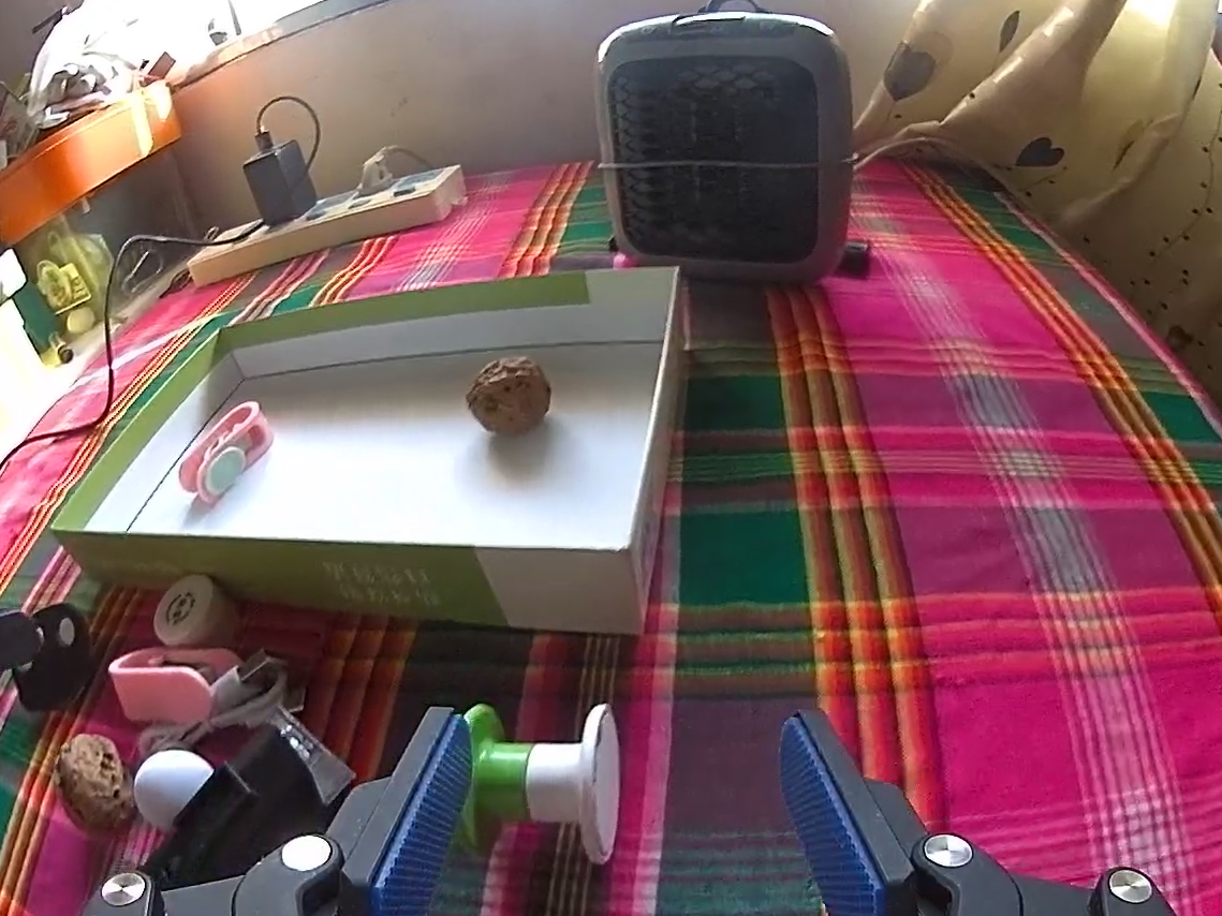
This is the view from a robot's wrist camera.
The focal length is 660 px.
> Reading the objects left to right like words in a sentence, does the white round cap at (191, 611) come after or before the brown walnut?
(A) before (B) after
A
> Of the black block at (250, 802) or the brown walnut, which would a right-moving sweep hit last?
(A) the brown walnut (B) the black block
A
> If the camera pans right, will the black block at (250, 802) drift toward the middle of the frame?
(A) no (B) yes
A
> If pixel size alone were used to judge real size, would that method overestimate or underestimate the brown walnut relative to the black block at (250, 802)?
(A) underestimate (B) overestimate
A
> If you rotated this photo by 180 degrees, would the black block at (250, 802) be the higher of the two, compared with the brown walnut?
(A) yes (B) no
A
